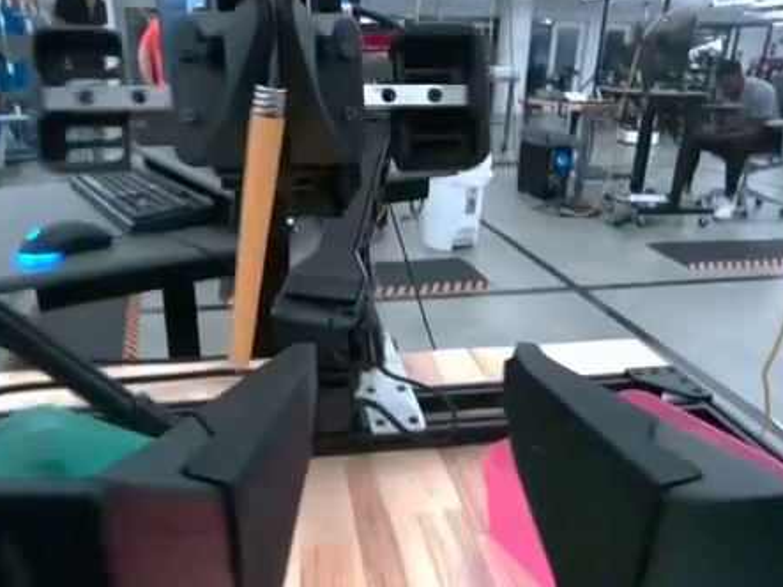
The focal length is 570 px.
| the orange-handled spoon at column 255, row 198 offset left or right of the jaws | Left: 1.6 inches. |
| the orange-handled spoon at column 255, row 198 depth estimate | 7.2 inches. |
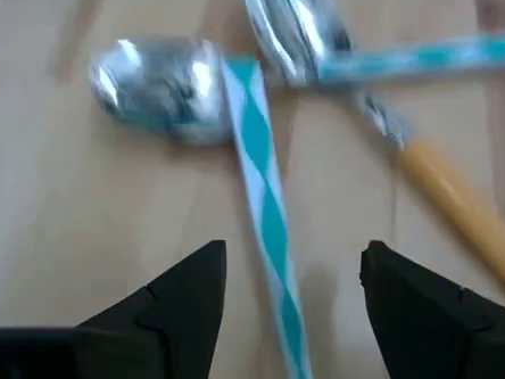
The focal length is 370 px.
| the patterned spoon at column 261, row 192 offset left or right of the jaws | Left: 0.4 inches. |
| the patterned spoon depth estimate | 4.8 inches. |
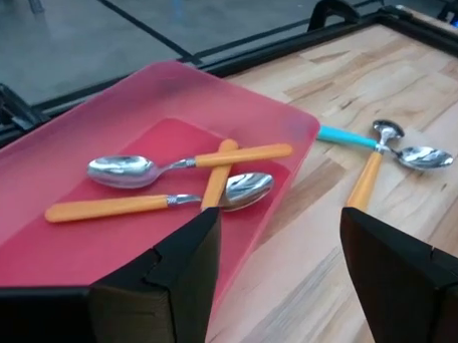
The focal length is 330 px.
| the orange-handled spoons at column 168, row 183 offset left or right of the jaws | Left: 3.5 inches. |
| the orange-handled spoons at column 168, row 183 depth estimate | 12.2 inches. |
